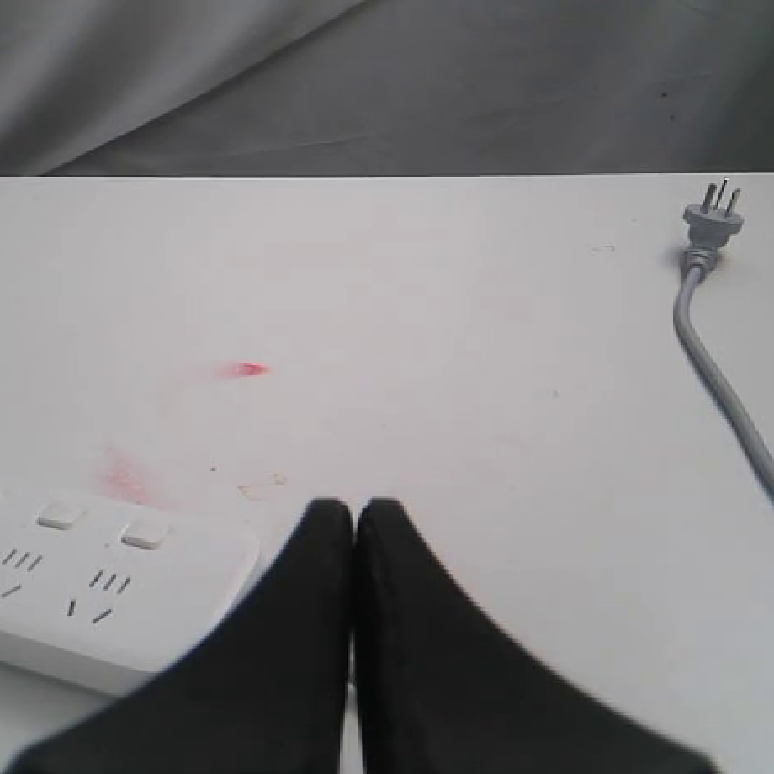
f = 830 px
Which side of the fingers is the power strip on, and how far over (meters)? It comes to 0.097 m left.
Current distance from fingertips to the faint pink stain at (241, 369) (meters)? It's 0.367 m.
what depth is the power strip at
Give it in meters. 0.313 m, roughly.
